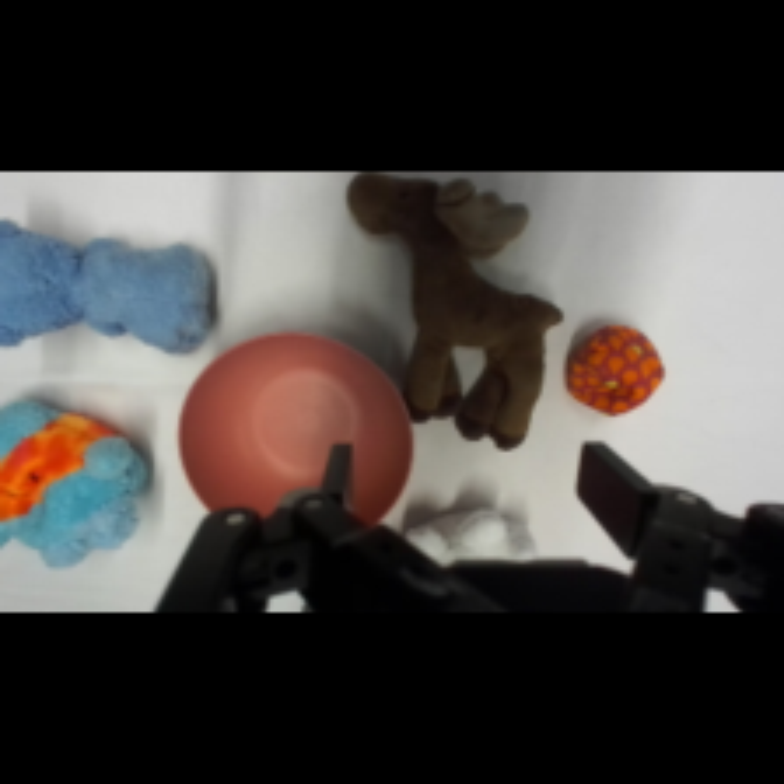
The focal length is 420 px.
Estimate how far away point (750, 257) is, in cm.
34.1
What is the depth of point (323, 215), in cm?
32.8
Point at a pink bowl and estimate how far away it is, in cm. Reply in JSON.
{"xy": [299, 428], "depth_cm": 37.3}
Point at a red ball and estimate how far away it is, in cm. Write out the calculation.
Location: (614, 369)
Endpoints: (584, 341), (643, 400)
Size in the image = sqrt((643 - 584)^2 + (400 - 341)^2) = 83 px
True size ≈ 6.1 cm
Depth = focal length * true size / size in the image = 420 * 6.1 / 83 = 30.9 cm
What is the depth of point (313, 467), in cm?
38.3
